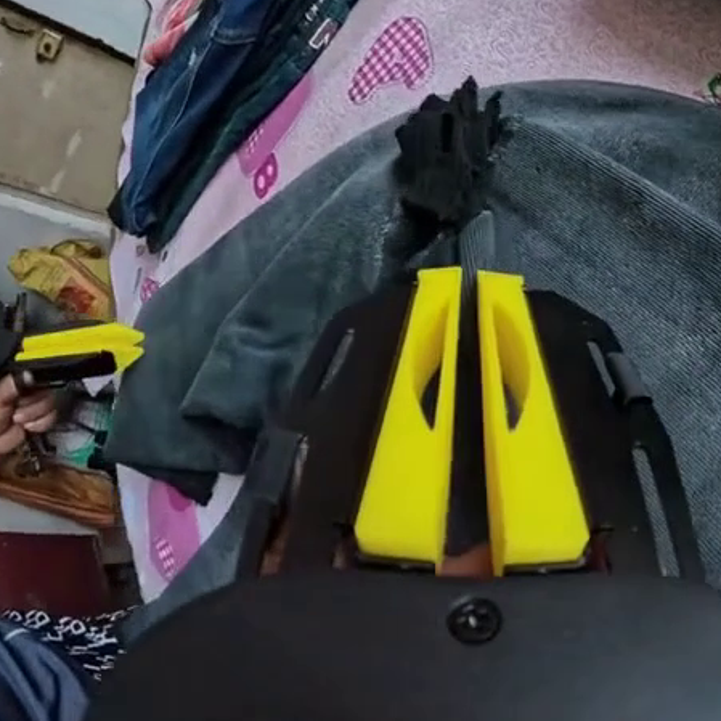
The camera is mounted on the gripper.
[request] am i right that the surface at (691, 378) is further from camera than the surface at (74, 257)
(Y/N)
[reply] N
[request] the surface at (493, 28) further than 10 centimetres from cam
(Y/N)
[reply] Y
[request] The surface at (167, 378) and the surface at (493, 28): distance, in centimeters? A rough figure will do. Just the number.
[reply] 43
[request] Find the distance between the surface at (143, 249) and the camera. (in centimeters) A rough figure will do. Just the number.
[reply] 66
